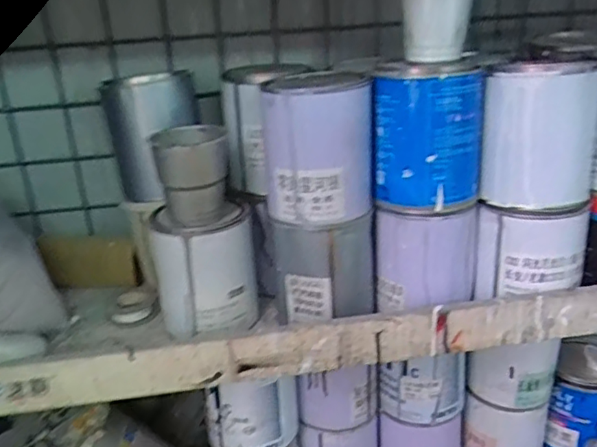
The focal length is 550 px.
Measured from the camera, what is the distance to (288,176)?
1.667ft

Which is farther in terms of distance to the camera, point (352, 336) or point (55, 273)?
point (55, 273)

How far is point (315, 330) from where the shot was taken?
0.520 metres

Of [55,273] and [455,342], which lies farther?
[55,273]

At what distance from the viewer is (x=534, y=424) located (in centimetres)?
72.3

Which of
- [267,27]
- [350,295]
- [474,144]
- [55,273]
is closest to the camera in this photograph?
[474,144]

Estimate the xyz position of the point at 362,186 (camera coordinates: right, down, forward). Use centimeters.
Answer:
(6.3, -3.7, 53.9)

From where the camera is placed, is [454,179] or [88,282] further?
[88,282]

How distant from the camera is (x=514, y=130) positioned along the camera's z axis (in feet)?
1.810

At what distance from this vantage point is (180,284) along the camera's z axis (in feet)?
1.829

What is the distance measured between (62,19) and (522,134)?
0.524 m

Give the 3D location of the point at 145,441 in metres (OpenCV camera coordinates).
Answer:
(-0.184, 0.263, 0.662)

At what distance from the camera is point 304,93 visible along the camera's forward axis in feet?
1.519

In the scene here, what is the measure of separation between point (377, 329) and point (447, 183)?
156mm

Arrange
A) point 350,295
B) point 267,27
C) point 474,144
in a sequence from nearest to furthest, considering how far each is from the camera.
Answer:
point 474,144 < point 350,295 < point 267,27

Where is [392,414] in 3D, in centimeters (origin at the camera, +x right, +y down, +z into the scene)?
(12.2, 24.9, 71.4)

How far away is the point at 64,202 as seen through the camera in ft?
2.389

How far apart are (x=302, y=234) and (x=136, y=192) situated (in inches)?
8.68

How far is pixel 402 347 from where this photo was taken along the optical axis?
541 mm

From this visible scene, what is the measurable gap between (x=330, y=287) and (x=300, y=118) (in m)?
0.176

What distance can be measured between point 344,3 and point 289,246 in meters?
0.305

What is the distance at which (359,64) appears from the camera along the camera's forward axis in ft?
2.102

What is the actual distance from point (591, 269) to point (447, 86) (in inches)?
11.33
